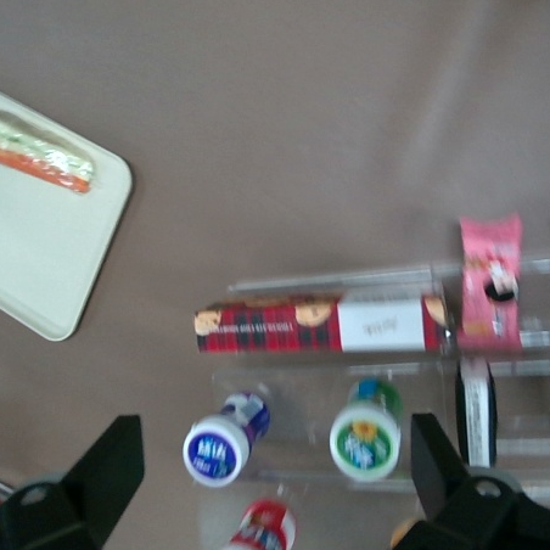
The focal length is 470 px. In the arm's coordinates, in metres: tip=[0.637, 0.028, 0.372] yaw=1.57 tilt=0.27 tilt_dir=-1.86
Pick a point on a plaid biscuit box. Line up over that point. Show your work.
Plaid biscuit box: at (374, 318)
Going straight down, the gripper lands at: (379, 301)
Offset right in the image ≈ -0.004 m
Offset up in the image ≈ -0.014 m
Image right, in the arm's axes = (cos(yaw), sin(yaw)) = (cos(1.57), sin(1.57)) = (0.001, 1.000)
Image up, in the arm's axes = (-sin(yaw), cos(yaw)) = (-1.000, 0.001)
Move = offset right · image right + offset up · image up = -0.004 · (0.001, 1.000) + (-0.014) · (-1.000, 0.001) = (0.014, -0.004) m
New position = tip + move = (0.637, 0.028) + (0.014, -0.004) = (0.651, 0.024) m
Distance to move = √(0.014² + (-0.004)²) = 0.015 m
Lined up to begin with (within 0.02 m)? 0.015 < 0.02, so yes
